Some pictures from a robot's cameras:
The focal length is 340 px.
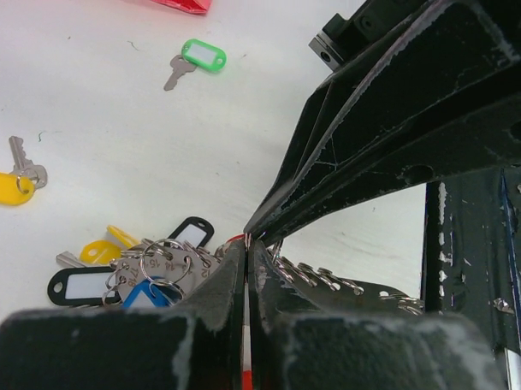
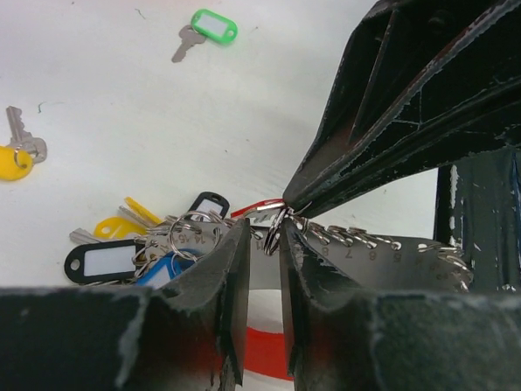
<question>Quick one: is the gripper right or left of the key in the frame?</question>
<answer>Right</answer>
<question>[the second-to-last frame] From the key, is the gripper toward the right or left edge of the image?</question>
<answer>Right</answer>
